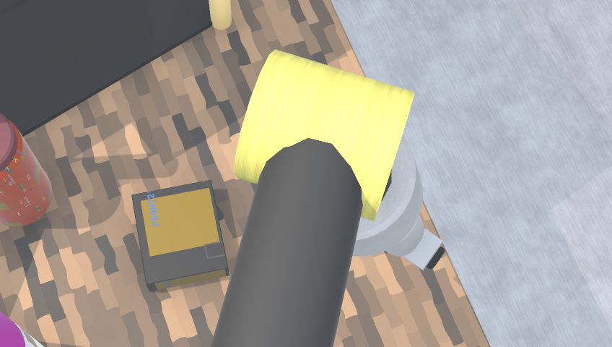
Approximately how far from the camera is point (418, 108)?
1.673 metres

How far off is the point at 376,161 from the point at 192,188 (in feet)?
1.472

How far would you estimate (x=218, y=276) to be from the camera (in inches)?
32.87

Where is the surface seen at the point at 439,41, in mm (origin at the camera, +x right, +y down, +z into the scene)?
(245, -242, 1722)

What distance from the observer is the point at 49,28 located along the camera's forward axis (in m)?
0.914

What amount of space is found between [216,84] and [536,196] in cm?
87.4

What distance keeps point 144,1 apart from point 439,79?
2.839 ft

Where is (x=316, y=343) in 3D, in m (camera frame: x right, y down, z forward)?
(0.004, 0.067, 0.372)

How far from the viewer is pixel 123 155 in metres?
0.878

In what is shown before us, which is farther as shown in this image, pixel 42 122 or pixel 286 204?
pixel 42 122

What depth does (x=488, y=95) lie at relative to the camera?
1688mm

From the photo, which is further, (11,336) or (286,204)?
(11,336)

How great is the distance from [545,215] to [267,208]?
4.220 feet

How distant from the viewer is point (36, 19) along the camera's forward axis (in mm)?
917

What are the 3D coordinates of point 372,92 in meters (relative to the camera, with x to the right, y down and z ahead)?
(0.030, -0.037, 0.424)

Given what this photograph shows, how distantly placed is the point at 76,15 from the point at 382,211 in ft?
1.724

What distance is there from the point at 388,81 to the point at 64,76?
0.883 m

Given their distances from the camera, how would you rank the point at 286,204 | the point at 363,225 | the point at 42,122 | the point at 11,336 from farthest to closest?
the point at 42,122, the point at 11,336, the point at 363,225, the point at 286,204

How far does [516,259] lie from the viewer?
158.2 centimetres

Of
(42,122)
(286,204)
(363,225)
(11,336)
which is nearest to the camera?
(286,204)

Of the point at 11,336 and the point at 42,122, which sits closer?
the point at 11,336

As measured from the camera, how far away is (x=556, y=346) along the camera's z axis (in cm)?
153.2

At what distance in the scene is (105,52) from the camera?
35.72 inches
